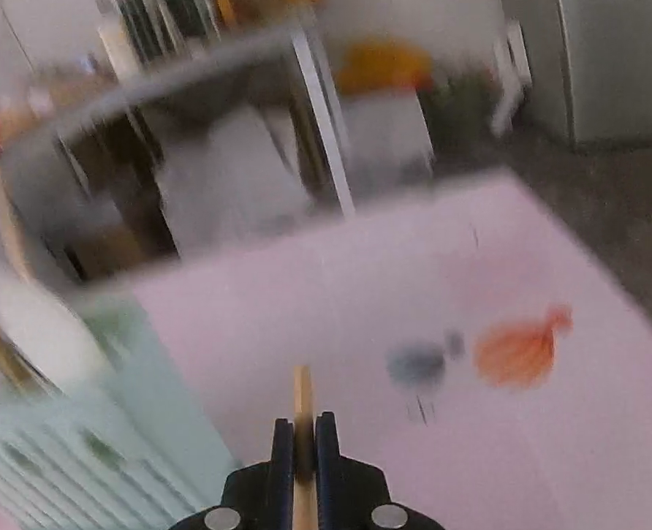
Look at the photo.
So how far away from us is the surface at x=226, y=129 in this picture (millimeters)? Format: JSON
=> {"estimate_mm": 1524}
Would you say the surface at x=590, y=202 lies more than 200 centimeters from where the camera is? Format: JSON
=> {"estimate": false}
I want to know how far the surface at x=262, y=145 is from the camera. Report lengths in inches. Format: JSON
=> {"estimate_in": 61.7}
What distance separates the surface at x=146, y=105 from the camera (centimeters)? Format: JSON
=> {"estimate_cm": 194.1}
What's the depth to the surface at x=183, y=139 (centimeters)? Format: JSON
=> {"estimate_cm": 161.3}
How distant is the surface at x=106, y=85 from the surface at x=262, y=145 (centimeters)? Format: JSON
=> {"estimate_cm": 68.2}
